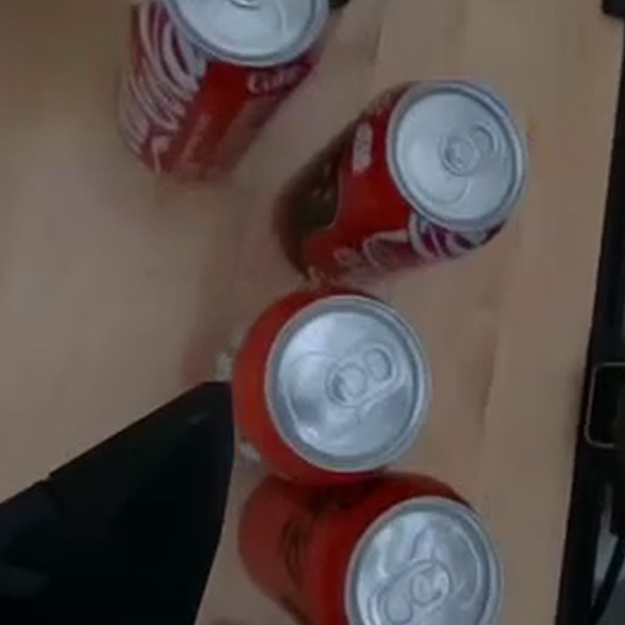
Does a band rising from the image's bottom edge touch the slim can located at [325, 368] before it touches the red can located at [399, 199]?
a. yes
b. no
a. yes

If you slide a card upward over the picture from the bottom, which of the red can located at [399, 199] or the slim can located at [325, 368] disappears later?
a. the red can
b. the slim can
a. the red can

